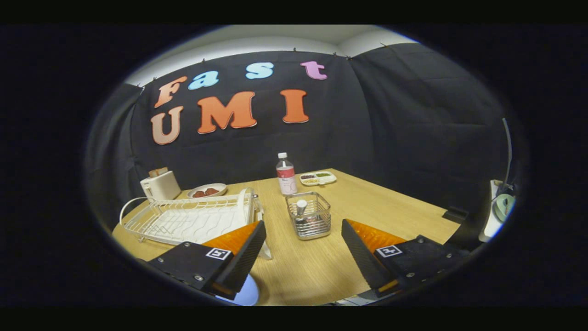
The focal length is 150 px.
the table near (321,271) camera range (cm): 19.5
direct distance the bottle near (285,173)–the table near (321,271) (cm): 36.3
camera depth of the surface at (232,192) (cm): 62.9
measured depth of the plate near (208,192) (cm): 58.7
